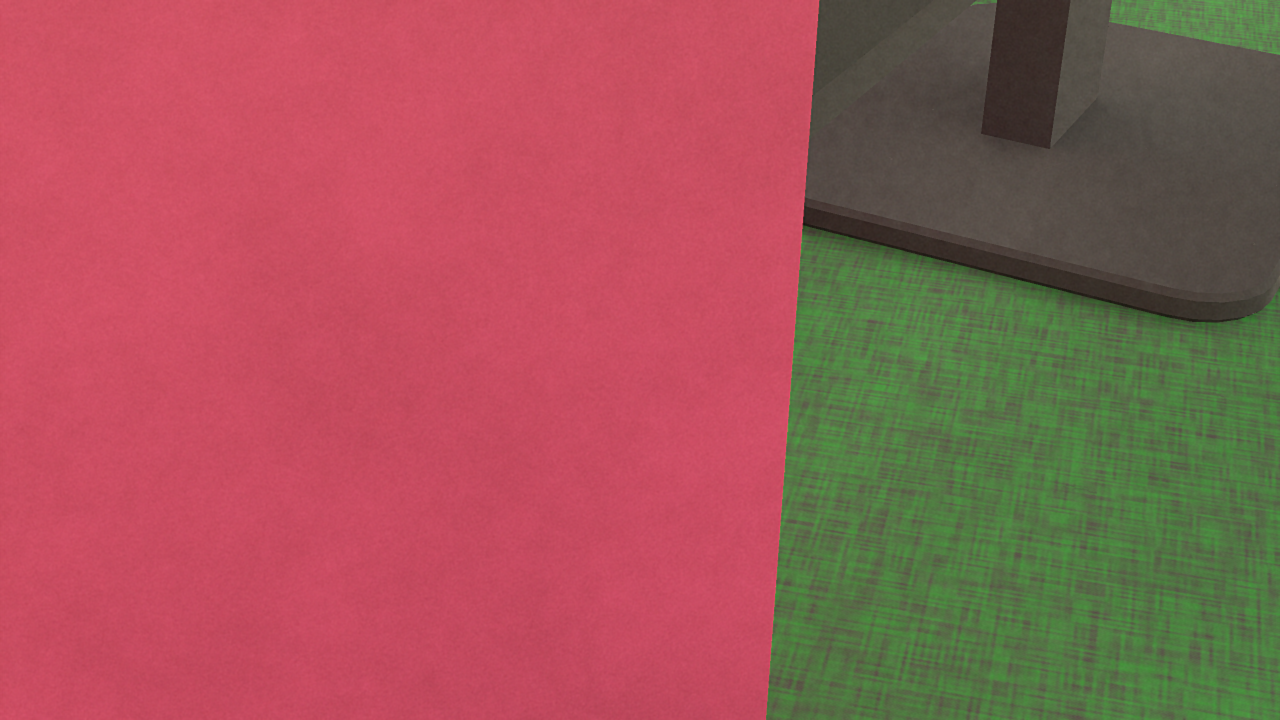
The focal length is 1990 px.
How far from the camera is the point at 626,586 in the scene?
0.311 m

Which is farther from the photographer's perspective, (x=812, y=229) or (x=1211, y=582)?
(x=812, y=229)

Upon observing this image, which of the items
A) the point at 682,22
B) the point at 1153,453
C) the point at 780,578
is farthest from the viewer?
the point at 1153,453

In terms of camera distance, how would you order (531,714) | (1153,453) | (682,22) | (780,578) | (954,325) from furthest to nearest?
(954,325), (1153,453), (780,578), (531,714), (682,22)

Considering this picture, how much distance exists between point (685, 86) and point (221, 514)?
0.088m

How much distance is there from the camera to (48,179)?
0.248 m

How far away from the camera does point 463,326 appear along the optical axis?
0.278 meters

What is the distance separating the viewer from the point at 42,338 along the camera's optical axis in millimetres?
258

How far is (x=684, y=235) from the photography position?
28.3 cm

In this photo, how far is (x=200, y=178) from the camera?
0.254 metres

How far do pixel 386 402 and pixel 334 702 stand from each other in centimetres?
5.3

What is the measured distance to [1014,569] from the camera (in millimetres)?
486

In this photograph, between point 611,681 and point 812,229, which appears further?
point 812,229

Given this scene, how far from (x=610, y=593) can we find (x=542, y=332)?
5.0 centimetres

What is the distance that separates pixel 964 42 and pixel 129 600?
552 mm

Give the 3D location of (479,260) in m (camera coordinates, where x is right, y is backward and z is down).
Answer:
(-0.022, -0.274, -0.014)

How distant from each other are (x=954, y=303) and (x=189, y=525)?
0.366 metres

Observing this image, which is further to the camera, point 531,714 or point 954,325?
point 954,325

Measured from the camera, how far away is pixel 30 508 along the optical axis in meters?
0.269

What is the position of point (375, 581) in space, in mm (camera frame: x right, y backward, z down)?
(-39, -294, 33)

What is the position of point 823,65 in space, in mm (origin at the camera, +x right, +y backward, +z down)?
(41, -445, -66)

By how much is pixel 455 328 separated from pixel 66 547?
2.41 inches

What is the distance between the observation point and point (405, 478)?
287mm
